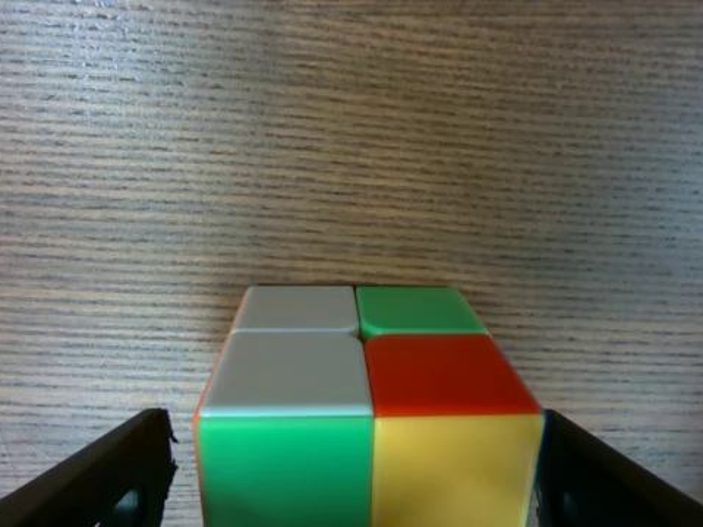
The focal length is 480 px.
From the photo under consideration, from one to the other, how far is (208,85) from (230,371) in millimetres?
60

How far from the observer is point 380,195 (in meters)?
0.107

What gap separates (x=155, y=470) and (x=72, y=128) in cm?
7.2

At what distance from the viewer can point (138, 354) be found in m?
0.116

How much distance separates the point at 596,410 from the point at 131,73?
0.457ft

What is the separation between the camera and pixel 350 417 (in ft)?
0.213

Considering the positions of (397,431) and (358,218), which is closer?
(397,431)

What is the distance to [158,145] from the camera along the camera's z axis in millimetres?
101

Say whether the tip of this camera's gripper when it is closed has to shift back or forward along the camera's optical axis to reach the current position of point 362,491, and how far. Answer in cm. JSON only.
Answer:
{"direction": "back", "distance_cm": 2.7}

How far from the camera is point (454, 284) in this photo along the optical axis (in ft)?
0.374

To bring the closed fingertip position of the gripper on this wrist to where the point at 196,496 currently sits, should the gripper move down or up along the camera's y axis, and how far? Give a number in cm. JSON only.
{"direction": "down", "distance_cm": 3.0}

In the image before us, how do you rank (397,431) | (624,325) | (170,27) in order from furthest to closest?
(624,325)
(170,27)
(397,431)

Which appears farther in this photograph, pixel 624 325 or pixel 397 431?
pixel 624 325

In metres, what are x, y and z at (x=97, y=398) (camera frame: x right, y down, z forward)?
(-0.064, 0.034, 0.119)

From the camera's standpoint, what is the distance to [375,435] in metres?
0.065

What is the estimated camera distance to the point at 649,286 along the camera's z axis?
0.116m

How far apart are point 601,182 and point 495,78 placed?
0.034 meters

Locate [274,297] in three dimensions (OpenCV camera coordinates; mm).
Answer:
(-17, 7, 104)

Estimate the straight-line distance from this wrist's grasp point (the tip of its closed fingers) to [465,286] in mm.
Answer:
44

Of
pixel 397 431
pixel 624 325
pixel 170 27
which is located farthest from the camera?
pixel 624 325

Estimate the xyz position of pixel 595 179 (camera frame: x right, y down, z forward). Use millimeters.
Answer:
(56, -19, 108)

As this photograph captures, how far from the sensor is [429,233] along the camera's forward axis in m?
0.110

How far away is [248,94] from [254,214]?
0.084ft

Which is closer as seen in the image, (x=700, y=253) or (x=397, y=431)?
(x=397, y=431)

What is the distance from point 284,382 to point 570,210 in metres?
0.078

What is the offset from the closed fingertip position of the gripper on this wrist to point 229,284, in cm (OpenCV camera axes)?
(-2.8, -2.9, 1.6)

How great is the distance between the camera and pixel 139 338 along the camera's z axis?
0.377 feet
